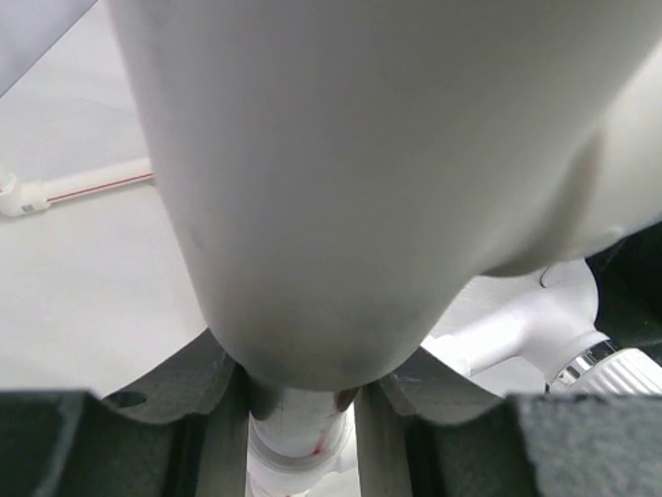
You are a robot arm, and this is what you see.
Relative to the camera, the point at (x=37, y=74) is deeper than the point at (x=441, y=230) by 60 cm.
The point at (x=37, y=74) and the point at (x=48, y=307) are 35 cm apart.
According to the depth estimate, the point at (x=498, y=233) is 7 cm from the camera.
